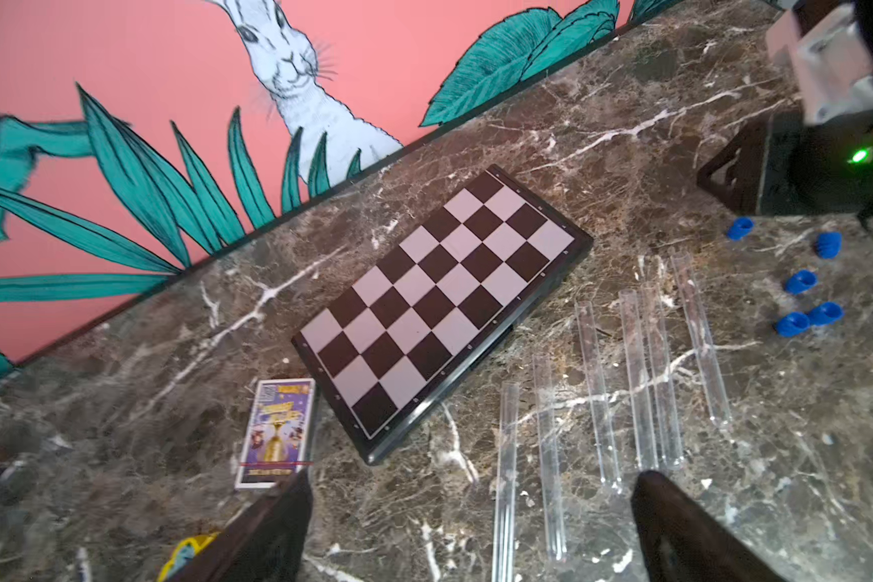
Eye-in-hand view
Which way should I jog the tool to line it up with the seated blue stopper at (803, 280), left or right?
right
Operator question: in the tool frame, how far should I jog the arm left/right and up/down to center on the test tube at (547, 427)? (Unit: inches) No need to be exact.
right 3 / down 6
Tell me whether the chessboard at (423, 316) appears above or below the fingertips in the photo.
above
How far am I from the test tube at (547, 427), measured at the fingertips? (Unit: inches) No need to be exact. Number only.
9
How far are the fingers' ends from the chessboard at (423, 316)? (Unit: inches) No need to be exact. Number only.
9
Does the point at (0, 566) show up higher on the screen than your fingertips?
no
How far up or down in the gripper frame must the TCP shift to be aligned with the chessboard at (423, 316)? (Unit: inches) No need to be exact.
down 3
